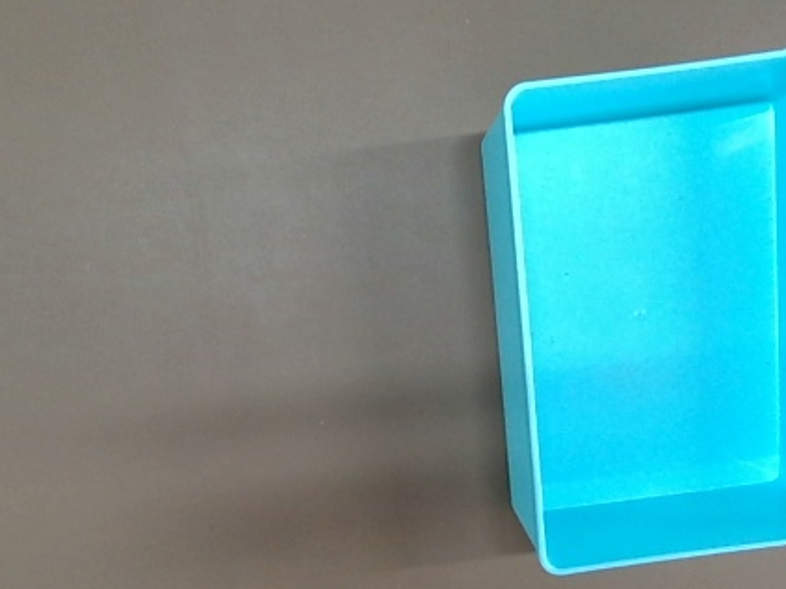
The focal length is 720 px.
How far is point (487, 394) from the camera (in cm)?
56.7
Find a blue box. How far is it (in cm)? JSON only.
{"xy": [690, 214], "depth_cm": 55.3}
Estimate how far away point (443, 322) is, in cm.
55.8
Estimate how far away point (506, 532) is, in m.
0.582
